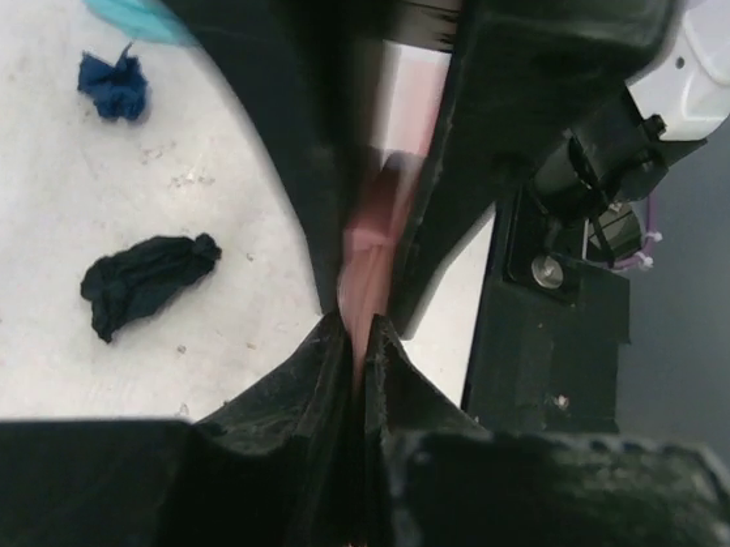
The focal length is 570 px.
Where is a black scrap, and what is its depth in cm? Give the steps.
Pixel: (135, 280)
Endpoints: (91, 308), (208, 235)
Apparent size = √((208 - 91)² + (308 - 235)²) = 138 px
Real size ≈ 8.3 cm
Distance = focal length × real size / apparent size = 570 × 8.3 / 138 = 34.3 cm
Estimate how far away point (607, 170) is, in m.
0.401
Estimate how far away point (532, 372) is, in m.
0.438
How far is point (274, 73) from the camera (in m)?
0.090
